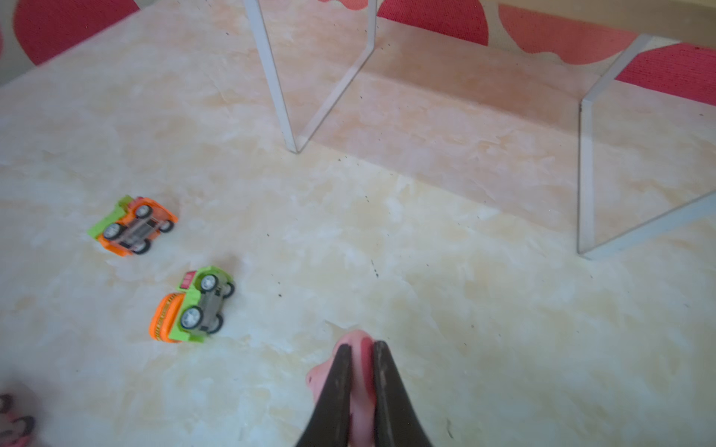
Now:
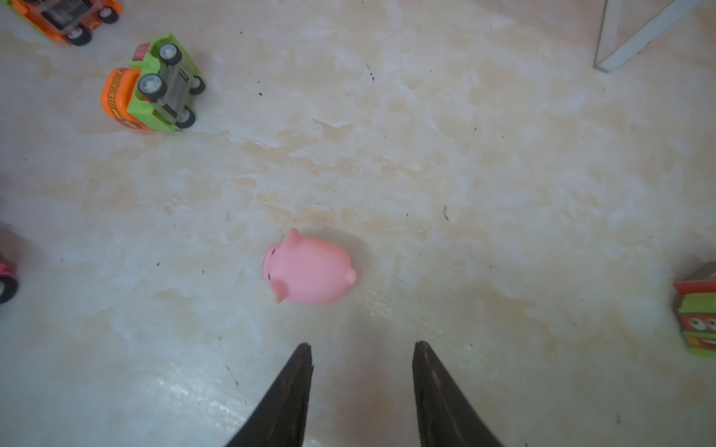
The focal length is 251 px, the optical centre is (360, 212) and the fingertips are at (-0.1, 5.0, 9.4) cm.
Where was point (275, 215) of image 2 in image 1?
[285, 432]
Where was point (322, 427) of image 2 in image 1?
out of view
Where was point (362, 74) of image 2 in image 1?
[367, 271]
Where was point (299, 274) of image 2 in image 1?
out of view
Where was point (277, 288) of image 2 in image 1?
out of view
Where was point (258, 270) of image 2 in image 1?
out of view
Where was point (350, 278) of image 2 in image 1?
out of view
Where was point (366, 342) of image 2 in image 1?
out of view
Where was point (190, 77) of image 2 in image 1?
[223, 287]
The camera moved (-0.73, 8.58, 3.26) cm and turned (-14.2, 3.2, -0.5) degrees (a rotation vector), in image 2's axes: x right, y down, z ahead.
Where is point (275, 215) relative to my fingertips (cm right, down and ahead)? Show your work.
Match in image 1: (285, 432)
Lens distortion: small, but non-square pixels can throw off triangulation
Estimated depth: about 14.9 cm
Right of the camera = (x - centre x) * depth / focal length = (275 - 360) * 14.9 / 251 = -5.0 cm
Down from the camera = (y - centre y) * depth / focal length = (215 - 212) * 14.9 / 251 = 0.2 cm
From the fingertips = (right, down, depth) - fingertips = (-5.0, 0.2, 14.9) - (-0.1, 5.0, 9.4) = (-4.9, -4.8, 5.5) cm
Is that point where the fingertips would close? no
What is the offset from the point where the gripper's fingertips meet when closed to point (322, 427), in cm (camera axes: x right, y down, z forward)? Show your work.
Match in image 1: out of view, so can't triangulate
Estimated depth: about 12.4 cm
Right of the camera: about -1.9 cm
Down from the camera: about 10.0 cm
From the fingertips = (right, down, depth) - fingertips = (-1.9, 10.0, 12.4) - (-0.1, 5.0, 9.4) = (-1.8, 5.0, 3.0) cm
Is that point where the fingertips would close? no
